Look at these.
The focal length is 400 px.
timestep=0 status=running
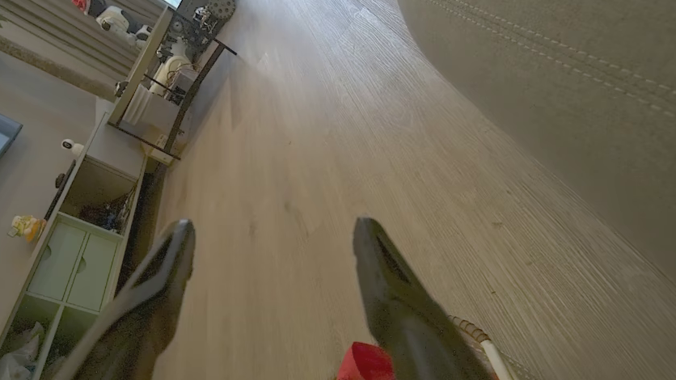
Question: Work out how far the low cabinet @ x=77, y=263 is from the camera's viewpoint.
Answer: 159.9cm

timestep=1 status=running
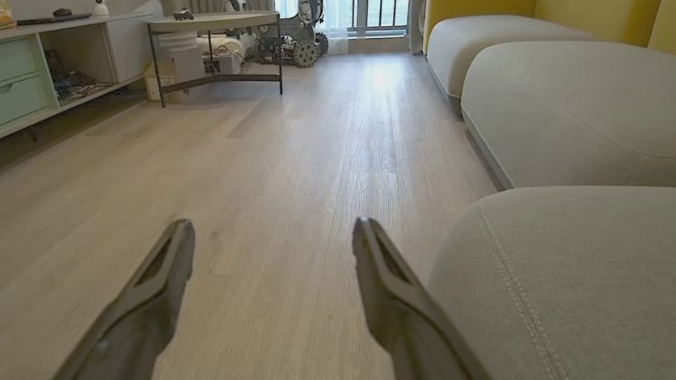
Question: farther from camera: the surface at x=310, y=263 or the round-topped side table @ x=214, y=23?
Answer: the round-topped side table @ x=214, y=23

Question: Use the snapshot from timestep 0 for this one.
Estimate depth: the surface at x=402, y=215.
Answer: 76.2cm

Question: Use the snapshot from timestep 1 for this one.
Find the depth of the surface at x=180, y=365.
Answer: 69.6cm

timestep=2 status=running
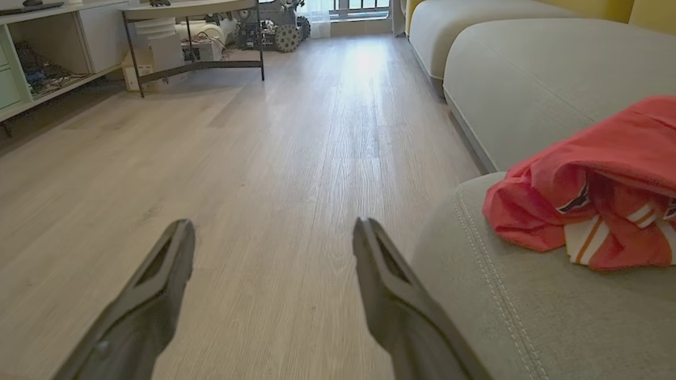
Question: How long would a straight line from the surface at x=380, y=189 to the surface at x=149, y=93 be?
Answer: 173.7cm

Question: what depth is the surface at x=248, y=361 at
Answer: 68.5cm

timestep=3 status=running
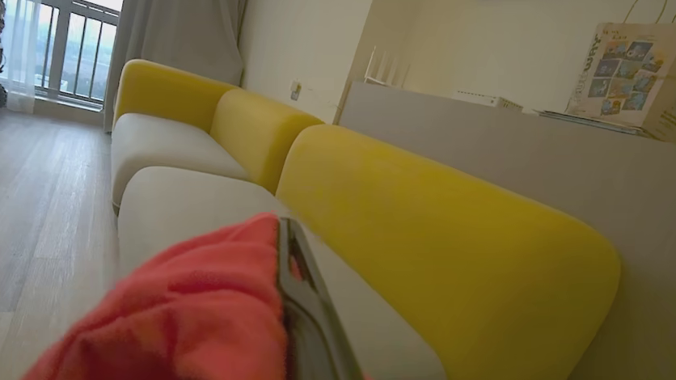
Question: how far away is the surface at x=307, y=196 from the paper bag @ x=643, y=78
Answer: 99.2cm

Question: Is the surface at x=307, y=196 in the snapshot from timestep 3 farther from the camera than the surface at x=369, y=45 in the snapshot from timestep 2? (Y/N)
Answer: N

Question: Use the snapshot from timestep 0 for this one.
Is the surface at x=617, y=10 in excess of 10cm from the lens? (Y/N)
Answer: Y

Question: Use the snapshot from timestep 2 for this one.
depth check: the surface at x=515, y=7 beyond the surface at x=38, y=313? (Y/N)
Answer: Y

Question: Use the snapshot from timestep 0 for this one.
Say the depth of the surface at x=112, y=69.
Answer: 318.1cm

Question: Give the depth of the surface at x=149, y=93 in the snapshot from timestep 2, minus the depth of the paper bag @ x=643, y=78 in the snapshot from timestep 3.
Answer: 114.1cm

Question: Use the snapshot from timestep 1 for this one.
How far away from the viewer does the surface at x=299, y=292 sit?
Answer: 87.6cm

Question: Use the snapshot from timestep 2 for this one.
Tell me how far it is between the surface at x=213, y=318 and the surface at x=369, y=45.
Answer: 279.9cm

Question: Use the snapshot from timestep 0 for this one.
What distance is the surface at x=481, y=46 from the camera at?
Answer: 27.3cm

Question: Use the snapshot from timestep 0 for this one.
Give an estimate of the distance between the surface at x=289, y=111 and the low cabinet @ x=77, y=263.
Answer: 115.4cm

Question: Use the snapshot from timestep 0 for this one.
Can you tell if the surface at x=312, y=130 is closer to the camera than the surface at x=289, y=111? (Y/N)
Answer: Y

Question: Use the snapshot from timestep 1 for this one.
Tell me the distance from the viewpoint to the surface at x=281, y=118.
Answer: 199.0cm

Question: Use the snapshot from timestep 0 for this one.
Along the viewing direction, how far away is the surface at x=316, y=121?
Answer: 117.1cm

